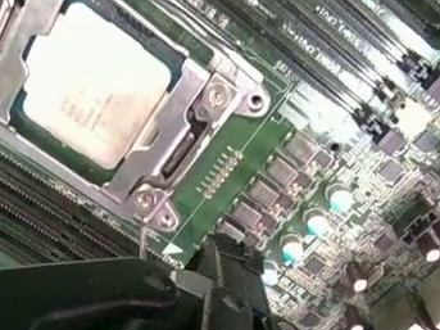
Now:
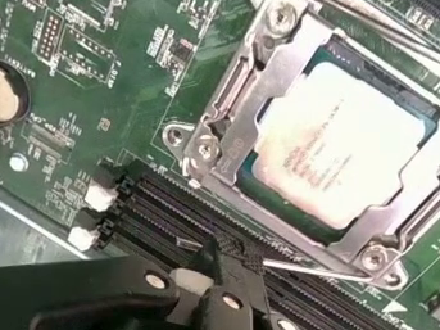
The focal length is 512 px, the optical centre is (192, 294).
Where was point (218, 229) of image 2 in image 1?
[1, 171]
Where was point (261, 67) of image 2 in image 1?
[21, 4]
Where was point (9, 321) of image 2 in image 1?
on the gripper
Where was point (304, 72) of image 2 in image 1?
[61, 12]
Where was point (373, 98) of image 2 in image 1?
[125, 41]
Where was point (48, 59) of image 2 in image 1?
out of view
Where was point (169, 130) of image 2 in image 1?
out of view
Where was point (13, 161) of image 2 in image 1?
out of view
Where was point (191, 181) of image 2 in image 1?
out of view
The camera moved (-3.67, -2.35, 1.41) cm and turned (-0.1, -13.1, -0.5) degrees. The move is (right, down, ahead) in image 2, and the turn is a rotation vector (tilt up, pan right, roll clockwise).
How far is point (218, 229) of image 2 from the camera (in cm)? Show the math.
Same point in image 1: (1, 171)
Lens distortion: small
Without the rotation = (1, 171) rotated by (0.1, 13.1, 0.5) degrees = (127, 176)
Disparity in x = 127 - 218 = -91 px
Pixels from centre = 127 - 192 = -65 px
Depth = (focal length × move right - pixels from centre × move ahead) / disparity = (512 × (-3.67) - (-65) × 1.41) / (-91) = (-1879.04 - (-91.65)) / (-91) = -1787.39 / (-91) = 19.6 cm
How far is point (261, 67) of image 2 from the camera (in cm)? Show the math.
Same point in image 1: (21, 4)
Lens distortion: small
Without the rotation = (21, 4) rotated by (0.1, 13.1, 0.5) degrees = (146, 16)
Disparity in x = 146 - 261 = -115 px
Pixels from centre = 146 - 192 = -46 px
Depth = (focal length × move right - pixels from centre × move ahead) / disparity = (512 × (-3.67) - (-46) × 1.41) / (-115) = (-1879.04 - (-64.86)) / (-115) = -1814.18 / (-115) = 15.8 cm
